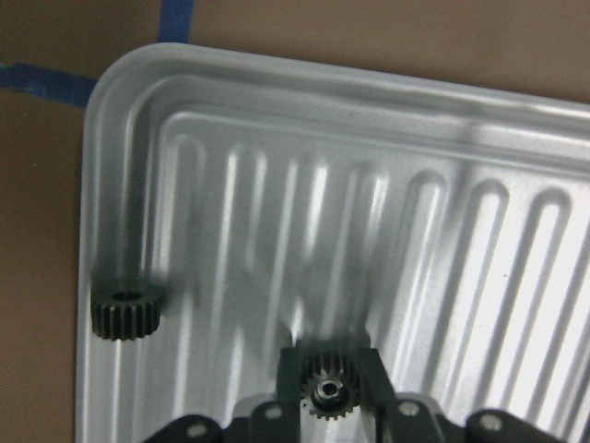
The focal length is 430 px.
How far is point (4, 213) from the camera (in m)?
0.158
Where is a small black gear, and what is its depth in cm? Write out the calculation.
Pixel: (125, 314)
Opposite edges: (125, 290), (127, 338)
Apparent span = √((127 - 125)² + (338 - 290)²) = 48 px
True span ≈ 1.7 cm
Distance = focal length × true span / apparent span = 430 × 1.7 / 48 = 15.2 cm
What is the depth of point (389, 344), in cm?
15.8
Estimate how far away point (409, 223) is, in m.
0.147
